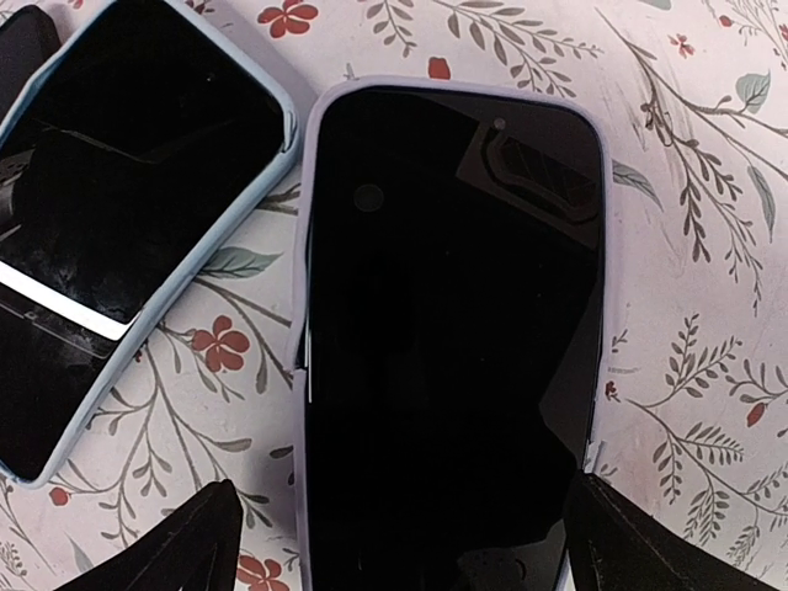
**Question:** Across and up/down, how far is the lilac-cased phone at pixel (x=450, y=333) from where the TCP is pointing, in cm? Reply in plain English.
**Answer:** Move 1.2 centimetres right and 3.6 centimetres up.

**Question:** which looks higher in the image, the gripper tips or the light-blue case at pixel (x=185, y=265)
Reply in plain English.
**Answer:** In the image, the light-blue case at pixel (x=185, y=265) appears higher than the gripper tips.

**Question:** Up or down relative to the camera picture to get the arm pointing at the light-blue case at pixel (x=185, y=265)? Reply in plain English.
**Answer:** Should be up.

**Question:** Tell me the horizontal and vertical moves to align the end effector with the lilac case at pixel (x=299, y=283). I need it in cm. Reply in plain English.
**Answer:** Move the gripper 2.5 centimetres left and 4.6 centimetres up.

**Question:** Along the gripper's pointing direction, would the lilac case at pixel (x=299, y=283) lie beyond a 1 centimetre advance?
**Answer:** yes

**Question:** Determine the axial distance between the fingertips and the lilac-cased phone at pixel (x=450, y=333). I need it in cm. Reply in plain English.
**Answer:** Estimated 2.3 centimetres.

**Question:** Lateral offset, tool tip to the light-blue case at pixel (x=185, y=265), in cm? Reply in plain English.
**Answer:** Probably 5.1 centimetres left.

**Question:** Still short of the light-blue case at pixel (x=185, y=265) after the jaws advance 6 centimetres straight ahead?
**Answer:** no

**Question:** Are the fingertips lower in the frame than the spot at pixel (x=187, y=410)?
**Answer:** Yes.

